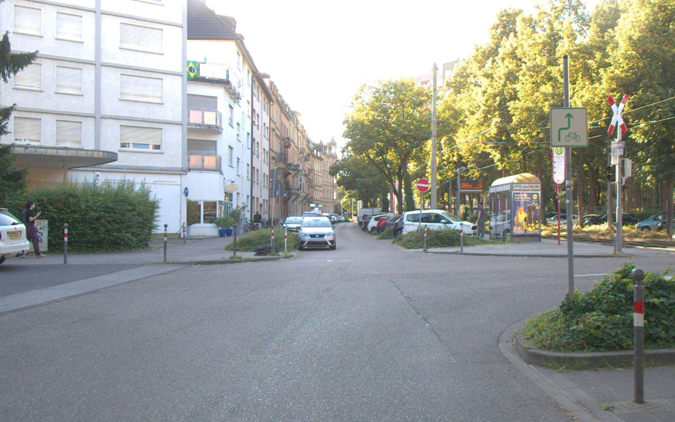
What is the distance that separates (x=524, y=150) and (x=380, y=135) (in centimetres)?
1323

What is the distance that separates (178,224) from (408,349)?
119ft

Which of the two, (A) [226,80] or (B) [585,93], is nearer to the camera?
(B) [585,93]

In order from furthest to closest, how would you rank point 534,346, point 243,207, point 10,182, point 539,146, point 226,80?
point 243,207, point 539,146, point 226,80, point 10,182, point 534,346

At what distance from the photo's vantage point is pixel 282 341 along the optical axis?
7.70 meters

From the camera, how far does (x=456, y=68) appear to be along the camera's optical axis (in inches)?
3090

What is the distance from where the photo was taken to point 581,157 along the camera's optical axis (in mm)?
47722

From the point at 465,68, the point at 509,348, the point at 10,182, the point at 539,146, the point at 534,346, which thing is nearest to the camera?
the point at 534,346

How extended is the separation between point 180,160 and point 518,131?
23.2 metres

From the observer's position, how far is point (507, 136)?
53578mm

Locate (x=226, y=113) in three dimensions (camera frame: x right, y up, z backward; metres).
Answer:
(-8.13, 6.78, -48.90)

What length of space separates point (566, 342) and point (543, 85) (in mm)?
42350

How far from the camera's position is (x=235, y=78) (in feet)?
166

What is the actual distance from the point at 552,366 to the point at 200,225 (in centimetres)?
4024

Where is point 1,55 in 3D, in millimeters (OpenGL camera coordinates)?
(-11291, 4980, -22644)

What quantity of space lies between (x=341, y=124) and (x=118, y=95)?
1929 cm

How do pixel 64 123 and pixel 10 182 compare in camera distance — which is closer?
pixel 10 182

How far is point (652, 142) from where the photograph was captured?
122 feet

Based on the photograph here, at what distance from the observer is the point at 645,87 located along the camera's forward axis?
111 feet

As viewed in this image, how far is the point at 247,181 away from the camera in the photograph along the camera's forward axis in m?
60.6

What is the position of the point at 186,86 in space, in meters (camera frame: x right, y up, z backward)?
(-9.52, 7.49, -42.15)

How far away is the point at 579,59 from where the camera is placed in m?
39.8

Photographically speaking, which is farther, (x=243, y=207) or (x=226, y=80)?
(x=243, y=207)
